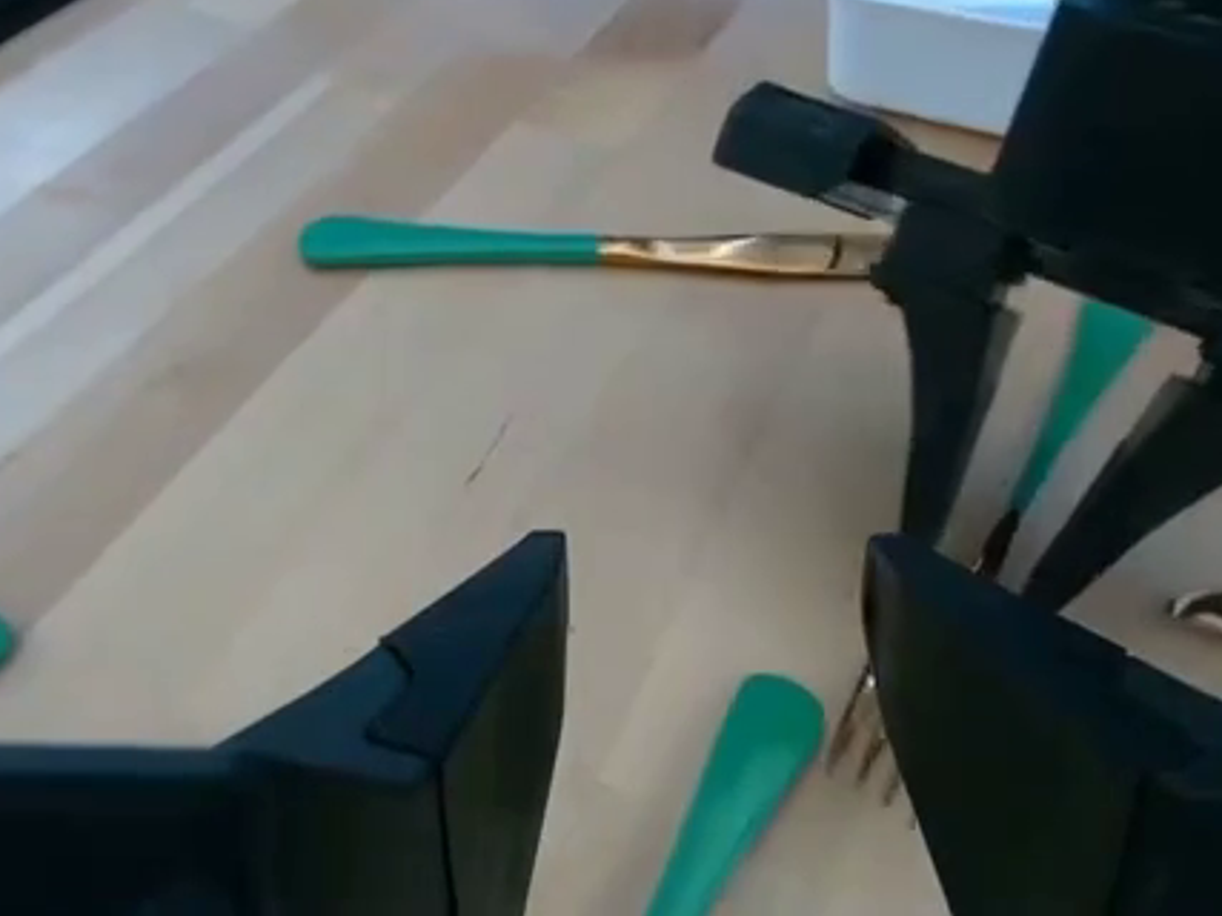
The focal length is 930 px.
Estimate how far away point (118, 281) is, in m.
0.306
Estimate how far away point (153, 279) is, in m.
0.307
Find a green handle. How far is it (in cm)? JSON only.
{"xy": [344, 239], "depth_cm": 31.1}
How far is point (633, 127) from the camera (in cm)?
35.3
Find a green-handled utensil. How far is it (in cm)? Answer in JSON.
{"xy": [771, 734], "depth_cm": 20.3}
